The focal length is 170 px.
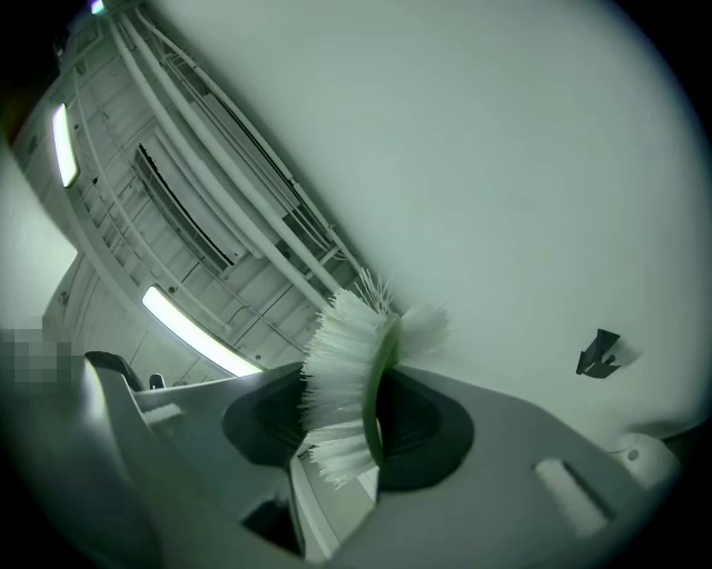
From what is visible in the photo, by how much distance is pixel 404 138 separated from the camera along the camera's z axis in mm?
413

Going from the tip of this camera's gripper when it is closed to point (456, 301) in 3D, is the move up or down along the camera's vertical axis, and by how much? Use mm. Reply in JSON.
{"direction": "down", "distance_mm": 58}

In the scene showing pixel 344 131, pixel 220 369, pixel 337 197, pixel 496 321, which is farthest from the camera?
pixel 220 369

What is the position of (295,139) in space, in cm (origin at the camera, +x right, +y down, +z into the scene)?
(-32.4, -80.3, 75.0)

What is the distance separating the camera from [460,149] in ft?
1.078

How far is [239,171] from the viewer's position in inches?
33.06

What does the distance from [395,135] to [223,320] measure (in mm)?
1748

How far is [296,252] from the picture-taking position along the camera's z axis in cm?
115.3

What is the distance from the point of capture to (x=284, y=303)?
1.529 m

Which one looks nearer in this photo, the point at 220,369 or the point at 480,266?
the point at 480,266

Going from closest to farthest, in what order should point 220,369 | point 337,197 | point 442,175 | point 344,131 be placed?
point 442,175
point 344,131
point 337,197
point 220,369

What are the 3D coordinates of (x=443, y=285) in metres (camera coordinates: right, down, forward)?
(0.483, 0.017, 0.834)

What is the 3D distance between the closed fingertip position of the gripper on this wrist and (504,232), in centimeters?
58.5

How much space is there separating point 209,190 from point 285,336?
1.400 meters

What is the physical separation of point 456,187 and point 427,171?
105 mm

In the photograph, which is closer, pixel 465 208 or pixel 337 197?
pixel 465 208

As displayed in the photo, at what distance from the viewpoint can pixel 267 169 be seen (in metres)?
0.989

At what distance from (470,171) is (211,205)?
4.556ft

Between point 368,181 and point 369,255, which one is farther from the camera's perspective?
point 369,255

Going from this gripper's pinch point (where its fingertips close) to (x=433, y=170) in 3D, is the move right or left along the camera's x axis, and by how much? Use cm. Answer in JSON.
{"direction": "right", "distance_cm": 25.7}

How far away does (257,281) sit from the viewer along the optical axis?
4.493 ft

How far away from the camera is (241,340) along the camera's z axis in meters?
1.388

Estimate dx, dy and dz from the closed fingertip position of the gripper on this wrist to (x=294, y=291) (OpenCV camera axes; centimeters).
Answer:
(-55.5, 4.2, 144.8)

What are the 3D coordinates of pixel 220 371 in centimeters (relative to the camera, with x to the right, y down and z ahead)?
(-115.8, 79.1, 114.3)

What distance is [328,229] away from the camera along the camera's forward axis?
118.1cm

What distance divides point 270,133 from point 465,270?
1391mm

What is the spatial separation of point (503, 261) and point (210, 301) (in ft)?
6.253
